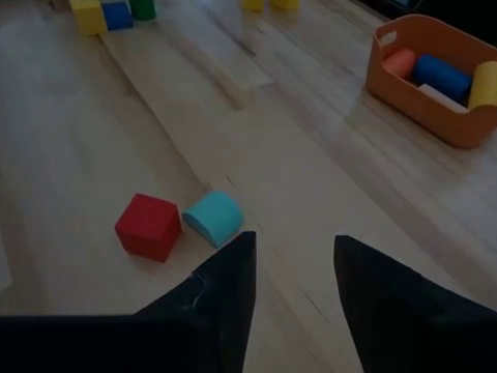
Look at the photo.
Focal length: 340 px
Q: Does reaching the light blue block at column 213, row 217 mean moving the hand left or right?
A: Left.
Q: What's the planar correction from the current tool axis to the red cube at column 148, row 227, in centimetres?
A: 8.6 centimetres left, 4.1 centimetres down.
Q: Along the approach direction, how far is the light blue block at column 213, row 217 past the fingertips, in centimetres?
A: Roughly 11.9 centimetres.
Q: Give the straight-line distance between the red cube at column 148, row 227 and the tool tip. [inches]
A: Roughly 5.2 inches.
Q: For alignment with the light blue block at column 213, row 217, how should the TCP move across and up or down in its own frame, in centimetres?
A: 4.9 centimetres left, 4.5 centimetres down.
